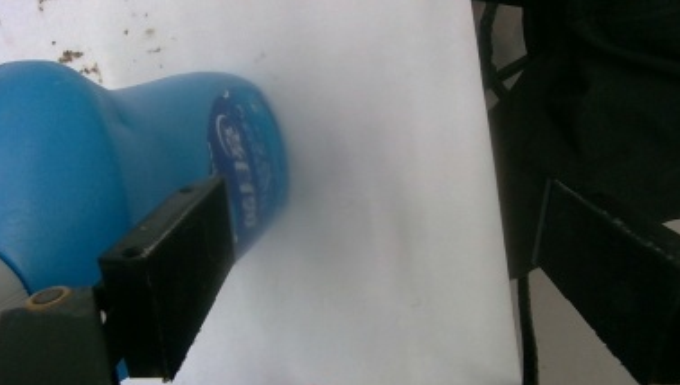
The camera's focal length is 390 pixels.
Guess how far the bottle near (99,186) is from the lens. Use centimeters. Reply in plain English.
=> Along the camera's viewing axis, the bottle near (99,186) is 9 centimeters out.
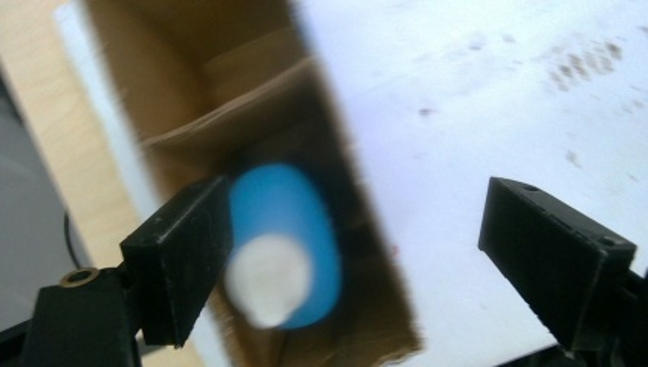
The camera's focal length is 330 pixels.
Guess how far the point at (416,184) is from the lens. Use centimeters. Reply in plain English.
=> Along the camera's viewing axis, the point at (416,184) is 32 centimeters out.
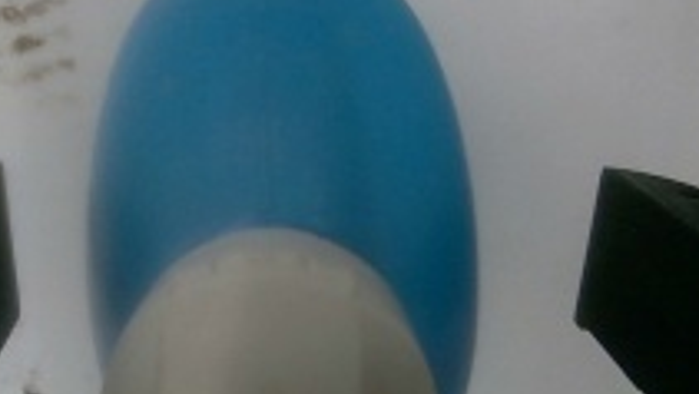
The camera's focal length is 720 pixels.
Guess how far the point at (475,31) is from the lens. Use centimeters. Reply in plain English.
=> Along the camera's viewing axis, the point at (475,31) is 25 centimeters out.
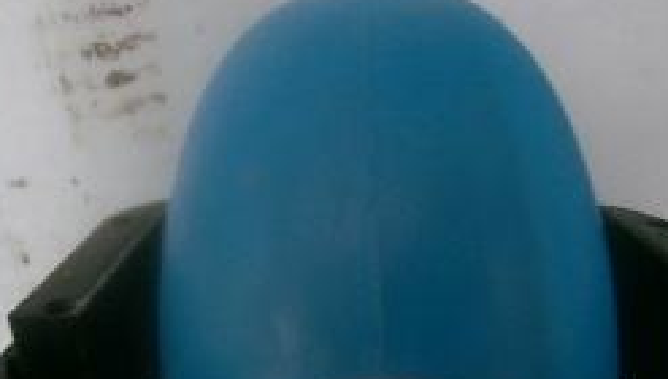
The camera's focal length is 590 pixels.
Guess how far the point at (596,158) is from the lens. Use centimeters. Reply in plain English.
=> Along the camera's viewing axis, the point at (596,158) is 21 centimeters out.
